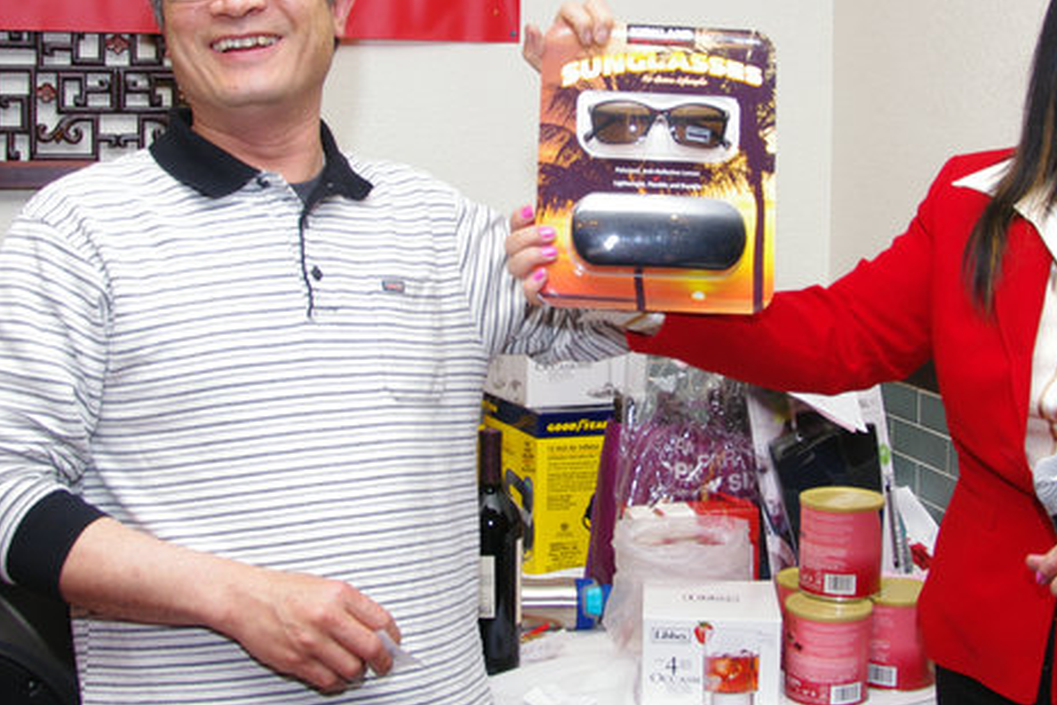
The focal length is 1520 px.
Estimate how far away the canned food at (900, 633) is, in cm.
191.6
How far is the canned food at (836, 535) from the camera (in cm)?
188.6
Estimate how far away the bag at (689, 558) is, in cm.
207.8
